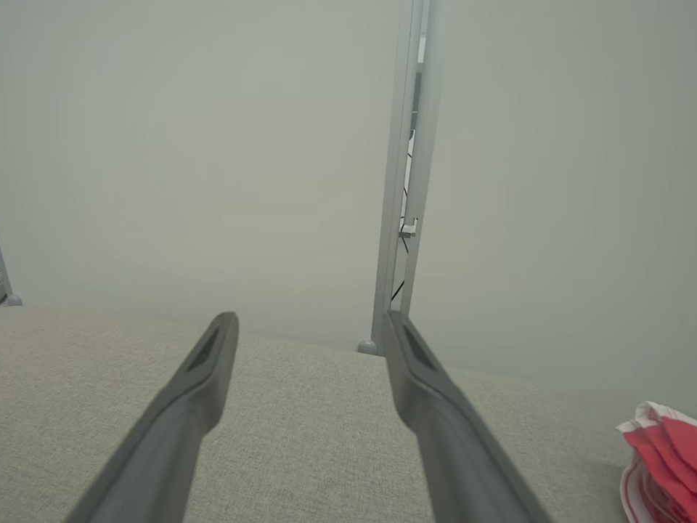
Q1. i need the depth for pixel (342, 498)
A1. Its depth is about 24.2cm.

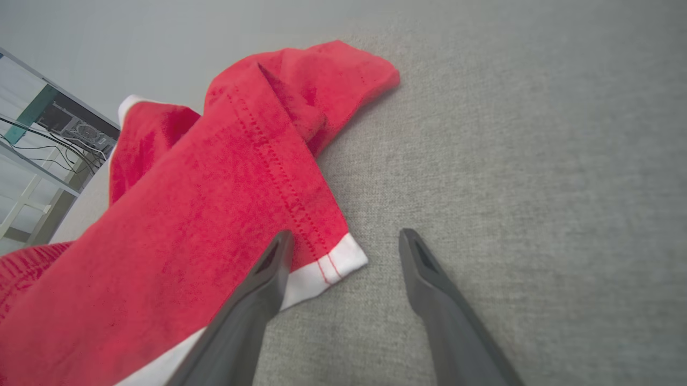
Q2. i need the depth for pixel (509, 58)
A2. Its depth is about 11.5cm.

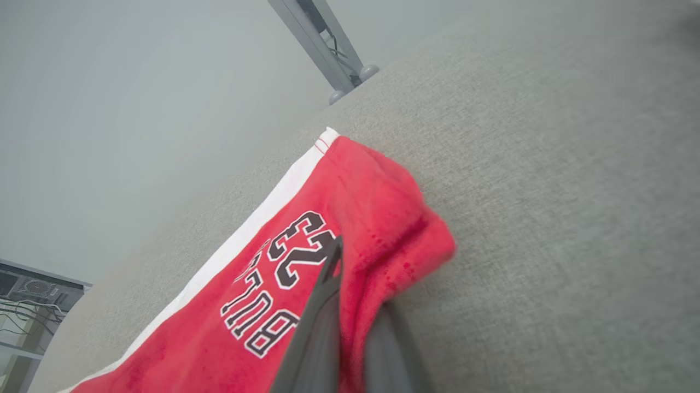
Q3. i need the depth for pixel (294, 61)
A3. Its depth is about 48.5cm.

